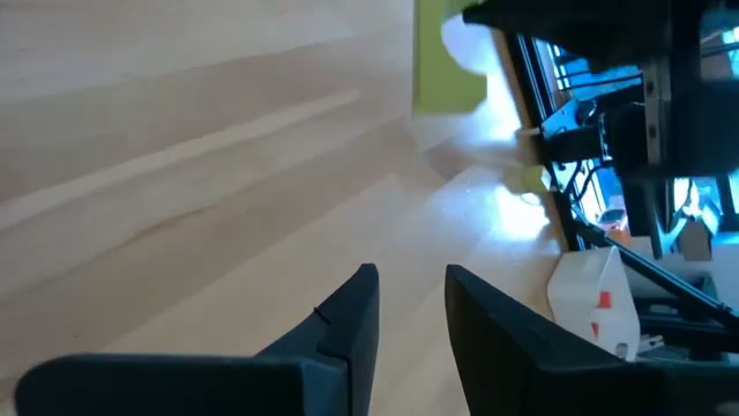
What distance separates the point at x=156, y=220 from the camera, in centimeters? Maybe 23.8 centimeters.
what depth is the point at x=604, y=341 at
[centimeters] Roughly 68.1 centimeters from the viewpoint.
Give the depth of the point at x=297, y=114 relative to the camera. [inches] I'd say 12.5 inches.
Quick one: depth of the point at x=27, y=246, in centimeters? 19.5 centimeters, roughly.
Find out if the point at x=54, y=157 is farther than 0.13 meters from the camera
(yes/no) Yes
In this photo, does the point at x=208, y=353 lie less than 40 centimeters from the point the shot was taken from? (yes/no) Yes
